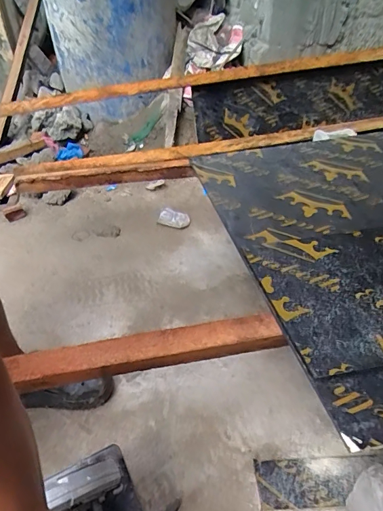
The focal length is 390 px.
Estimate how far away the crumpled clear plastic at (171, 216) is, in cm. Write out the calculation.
Edges: (159, 213), (189, 225)
True size ≈ 10.9 cm
Size in the image = sqrt((189 - 159)^2 + (225 - 213)^2) = 32 px
Distance from the camera = focal length * true size / size in the image = 390 * 10.9 / 32 = 132.8 cm
